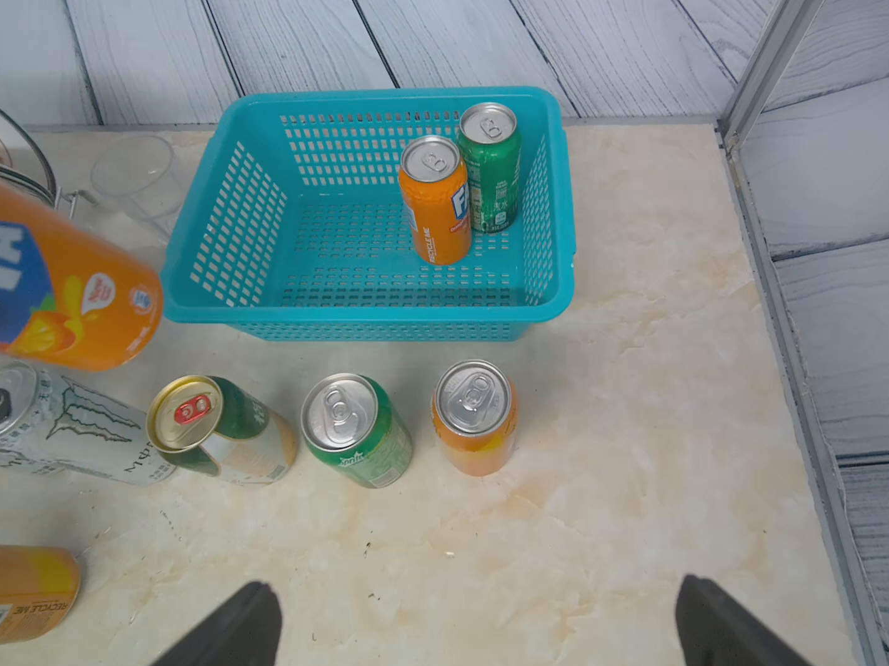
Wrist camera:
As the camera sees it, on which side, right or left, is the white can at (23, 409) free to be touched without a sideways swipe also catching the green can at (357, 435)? left
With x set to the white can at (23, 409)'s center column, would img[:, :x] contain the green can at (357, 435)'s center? no
